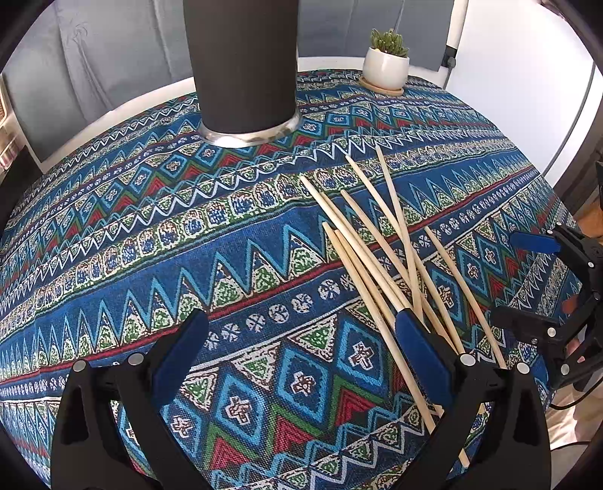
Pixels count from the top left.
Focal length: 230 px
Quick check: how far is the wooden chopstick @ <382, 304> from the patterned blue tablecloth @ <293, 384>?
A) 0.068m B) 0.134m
A)
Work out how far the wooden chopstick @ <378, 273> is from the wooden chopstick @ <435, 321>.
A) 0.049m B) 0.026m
A)
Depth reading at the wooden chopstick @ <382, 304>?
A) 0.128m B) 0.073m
A)
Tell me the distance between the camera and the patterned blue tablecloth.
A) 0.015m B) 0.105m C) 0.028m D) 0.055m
B)
